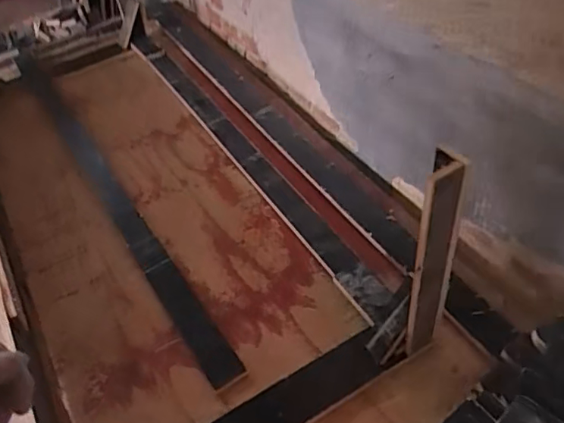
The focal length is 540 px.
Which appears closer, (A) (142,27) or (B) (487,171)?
(B) (487,171)

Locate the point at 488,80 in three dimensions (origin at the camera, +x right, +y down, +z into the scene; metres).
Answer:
(0.315, -0.199, 0.824)

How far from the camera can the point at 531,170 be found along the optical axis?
85.6cm

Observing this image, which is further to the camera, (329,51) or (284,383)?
(329,51)

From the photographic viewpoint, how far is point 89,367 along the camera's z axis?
92.8 cm

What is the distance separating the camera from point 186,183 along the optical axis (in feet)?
3.975

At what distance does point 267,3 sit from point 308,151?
37.2 cm

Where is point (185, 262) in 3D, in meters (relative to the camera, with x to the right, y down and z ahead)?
(-0.189, 0.100, 1.056)

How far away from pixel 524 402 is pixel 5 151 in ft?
4.317

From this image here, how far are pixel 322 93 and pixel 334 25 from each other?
0.791 feet

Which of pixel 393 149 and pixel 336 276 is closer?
pixel 336 276

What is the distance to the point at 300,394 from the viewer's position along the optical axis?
2.790 feet

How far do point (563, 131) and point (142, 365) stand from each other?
2.466 ft

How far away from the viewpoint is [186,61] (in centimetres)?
159.6

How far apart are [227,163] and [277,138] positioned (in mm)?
154

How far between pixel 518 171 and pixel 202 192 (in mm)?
644

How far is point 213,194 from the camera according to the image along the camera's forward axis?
1.192m

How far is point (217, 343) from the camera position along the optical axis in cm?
92.7

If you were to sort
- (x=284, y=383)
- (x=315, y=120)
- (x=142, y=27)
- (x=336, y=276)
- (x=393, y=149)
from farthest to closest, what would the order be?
(x=142, y=27), (x=315, y=120), (x=393, y=149), (x=336, y=276), (x=284, y=383)

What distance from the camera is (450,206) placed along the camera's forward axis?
0.682 meters

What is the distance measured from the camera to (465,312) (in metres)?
0.924

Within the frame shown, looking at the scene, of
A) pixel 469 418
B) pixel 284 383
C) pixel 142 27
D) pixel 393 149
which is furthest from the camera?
pixel 142 27

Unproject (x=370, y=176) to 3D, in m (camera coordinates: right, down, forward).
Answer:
(0.198, -0.079, 1.208)
